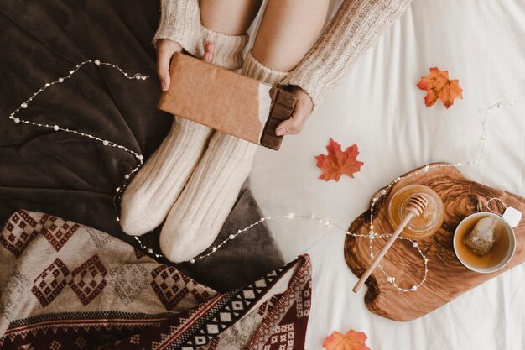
Input: depth from camera for the cardboard chocolate packaging at (226, 100)
[A] 43cm
[B] 21cm
[C] 88cm
Output: C
Input: How do the cardboard chocolate packaging at (226, 100) and the tea bag at (482, 236) compare in size? Which is bigger?
[A] the cardboard chocolate packaging
[B] the tea bag
Output: A
Input: how wide the glass honey jar at (421, 221) is?
[A] 8cm
[B] 4cm
[C] 25cm
[D] 14cm
Output: A
Input: Quick question, how long is the wooden honey dipper at (413, 211)?
[A] 16cm
[B] 9cm
Output: A
